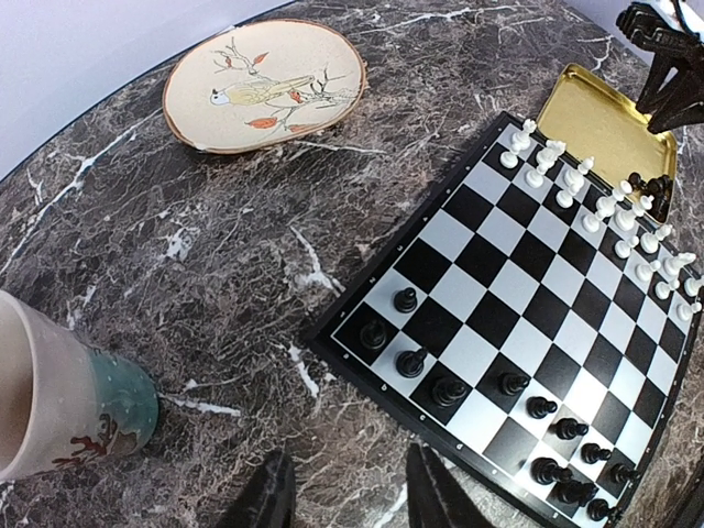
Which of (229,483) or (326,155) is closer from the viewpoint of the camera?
(229,483)

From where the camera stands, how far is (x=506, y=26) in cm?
41.0

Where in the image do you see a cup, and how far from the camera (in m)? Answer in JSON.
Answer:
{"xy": [55, 397], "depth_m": 0.122}

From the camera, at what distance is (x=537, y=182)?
285mm

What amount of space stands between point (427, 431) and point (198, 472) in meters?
0.16

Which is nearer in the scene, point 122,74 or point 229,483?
point 229,483

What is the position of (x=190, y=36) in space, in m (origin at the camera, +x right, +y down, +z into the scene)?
(-0.196, -0.295, 0.400)

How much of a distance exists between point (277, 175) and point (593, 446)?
325 millimetres

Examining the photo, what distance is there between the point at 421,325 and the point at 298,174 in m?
0.16

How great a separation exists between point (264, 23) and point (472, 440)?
44.6 centimetres

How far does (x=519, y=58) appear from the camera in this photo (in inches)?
15.04

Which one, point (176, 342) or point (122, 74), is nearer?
point (176, 342)

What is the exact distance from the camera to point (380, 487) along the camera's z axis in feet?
0.72

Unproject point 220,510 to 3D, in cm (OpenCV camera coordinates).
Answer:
(-8.3, 16.8, 21.1)

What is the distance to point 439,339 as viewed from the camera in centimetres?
24.1

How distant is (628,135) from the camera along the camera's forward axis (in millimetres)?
339

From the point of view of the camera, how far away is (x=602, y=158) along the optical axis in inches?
12.67

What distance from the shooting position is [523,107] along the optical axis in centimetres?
34.7
